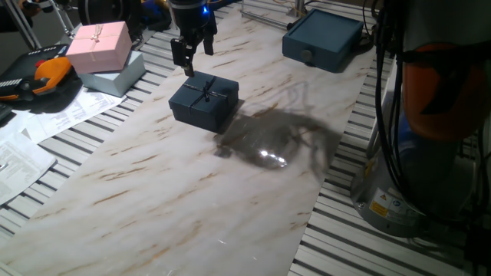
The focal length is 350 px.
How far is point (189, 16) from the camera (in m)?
0.707
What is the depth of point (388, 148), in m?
0.693
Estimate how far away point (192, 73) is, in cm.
80.3
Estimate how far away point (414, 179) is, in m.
0.662
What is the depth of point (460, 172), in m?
0.668
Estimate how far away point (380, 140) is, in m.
0.722
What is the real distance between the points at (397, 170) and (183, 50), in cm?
49.1
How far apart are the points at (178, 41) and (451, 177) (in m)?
0.594
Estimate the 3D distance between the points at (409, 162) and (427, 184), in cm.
5.2
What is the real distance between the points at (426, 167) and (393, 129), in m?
0.094
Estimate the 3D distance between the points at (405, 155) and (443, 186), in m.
0.091
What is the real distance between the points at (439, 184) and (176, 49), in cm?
58.3
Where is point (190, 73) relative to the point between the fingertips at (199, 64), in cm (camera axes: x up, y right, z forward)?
-2.9, -1.6, -3.9
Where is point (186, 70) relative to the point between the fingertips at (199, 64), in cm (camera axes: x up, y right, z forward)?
-2.4, -2.3, -5.1
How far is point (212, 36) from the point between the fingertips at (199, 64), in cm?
7.0
